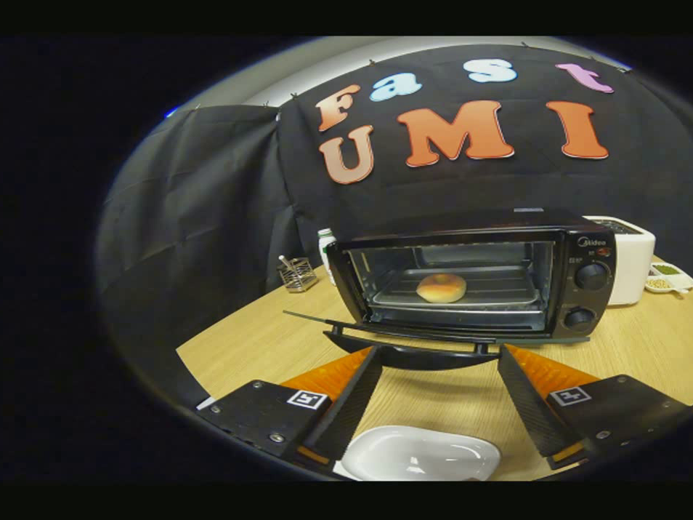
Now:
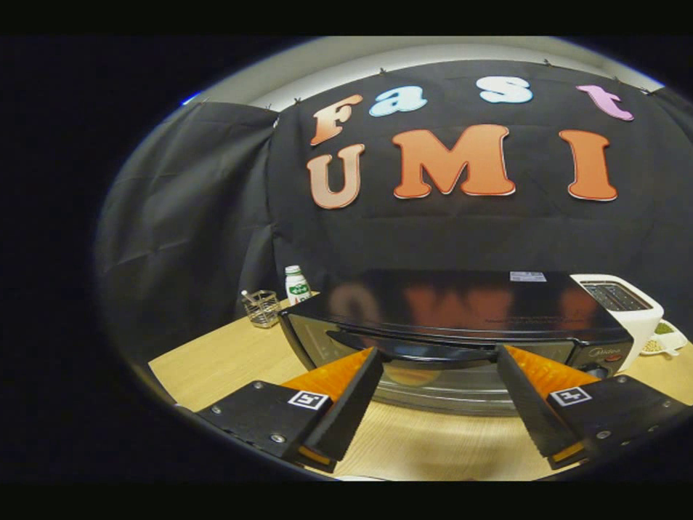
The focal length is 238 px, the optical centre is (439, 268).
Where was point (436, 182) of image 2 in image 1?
[443, 150]
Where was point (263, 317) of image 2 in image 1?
[298, 282]
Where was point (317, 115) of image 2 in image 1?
[319, 105]
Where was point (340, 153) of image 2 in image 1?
[350, 134]
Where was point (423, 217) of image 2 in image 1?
[436, 181]
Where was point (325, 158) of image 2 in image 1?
[337, 141]
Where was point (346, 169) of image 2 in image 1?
[359, 148]
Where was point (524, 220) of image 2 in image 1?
[525, 178]
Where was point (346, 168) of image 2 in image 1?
[359, 146]
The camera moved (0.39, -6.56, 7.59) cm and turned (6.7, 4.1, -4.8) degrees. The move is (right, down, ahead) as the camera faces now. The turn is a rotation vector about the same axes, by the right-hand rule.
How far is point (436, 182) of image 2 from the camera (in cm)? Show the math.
Match in image 1: (443, 150)
Lens distortion: too large to triangulate
Depth by eye ≈ 66.6 cm
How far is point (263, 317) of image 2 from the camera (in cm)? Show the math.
Match in image 1: (298, 282)
Lens distortion: too large to triangulate
Depth by eye ≈ 49.8 cm
